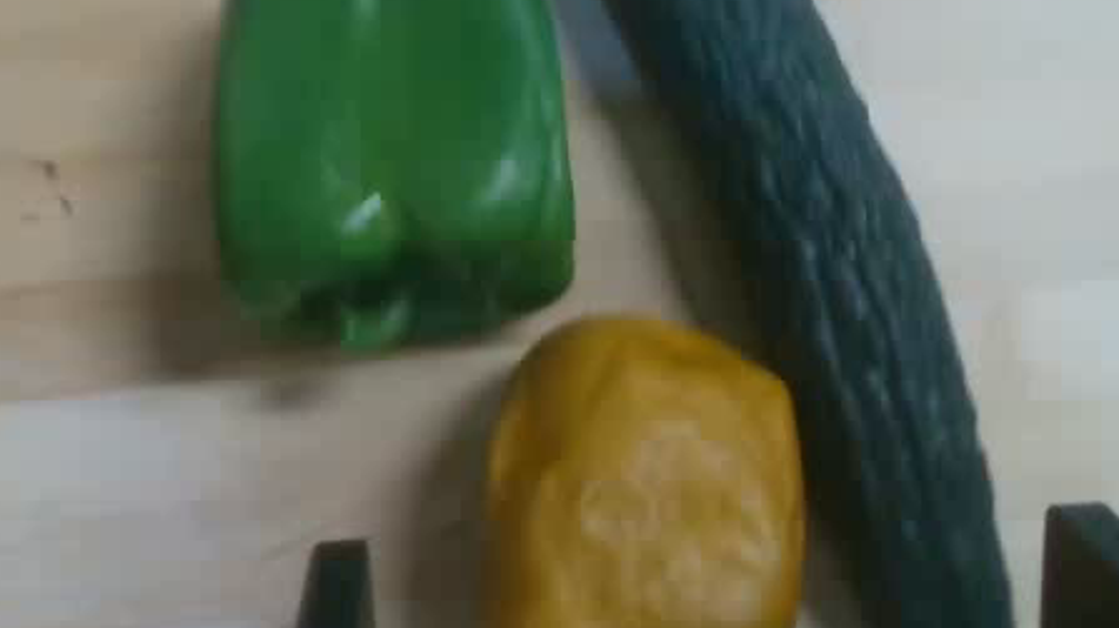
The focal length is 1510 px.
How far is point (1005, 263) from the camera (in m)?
0.30
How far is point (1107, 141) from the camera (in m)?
0.31
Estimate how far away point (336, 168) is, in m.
0.24
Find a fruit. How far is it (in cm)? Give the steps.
Position in the image: (639, 556)
Opposite edges: (482, 565), (802, 575)
Size in pixels = sqrt((802 - 482)^2 + (575 - 565)^2) = 320 px
True size: about 5.0 cm
Depth = focal length * true size / size in pixels = 1510 * 5.0 / 320 = 23.6 cm
